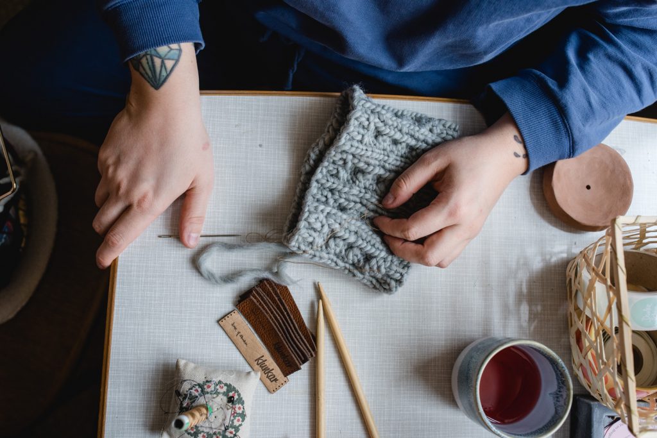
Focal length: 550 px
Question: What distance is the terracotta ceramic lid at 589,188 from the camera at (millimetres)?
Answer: ~545 mm.

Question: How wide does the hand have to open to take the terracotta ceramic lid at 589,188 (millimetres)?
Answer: ~86 mm.

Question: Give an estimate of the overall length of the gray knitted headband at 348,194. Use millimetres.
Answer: ~206 mm.

